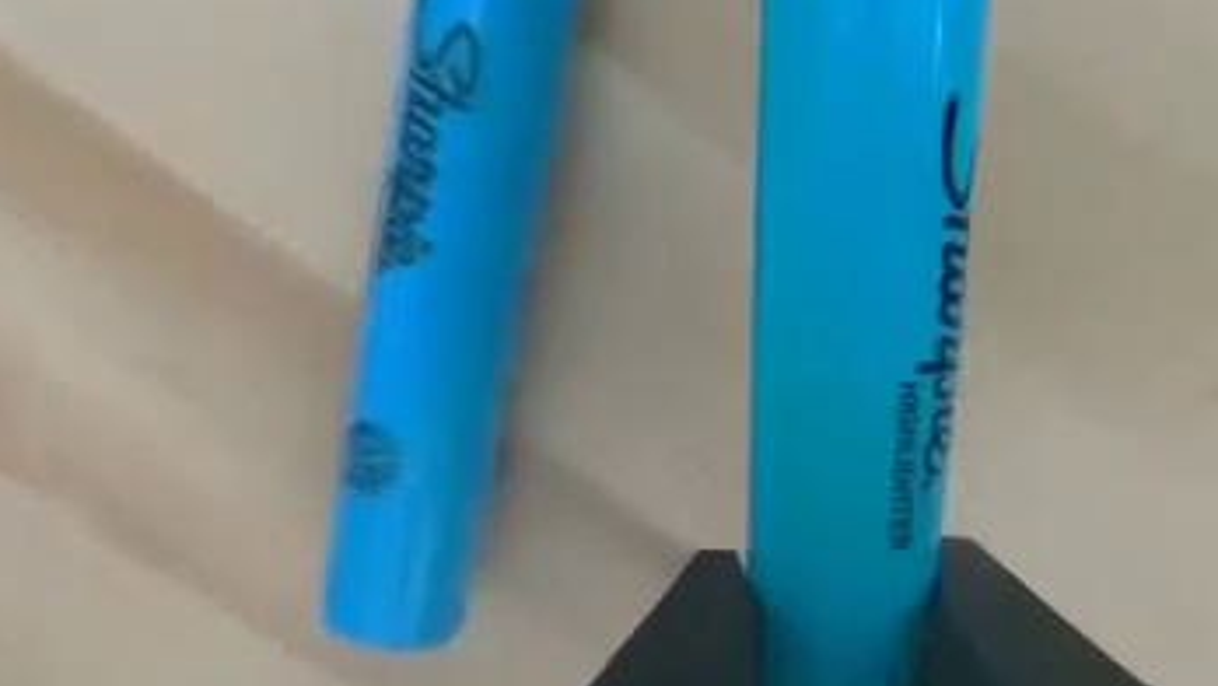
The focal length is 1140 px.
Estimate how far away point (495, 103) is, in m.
0.118
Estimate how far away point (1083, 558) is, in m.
0.149
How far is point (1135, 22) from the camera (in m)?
0.127
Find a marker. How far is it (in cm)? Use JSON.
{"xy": [404, 449], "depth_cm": 12.8}
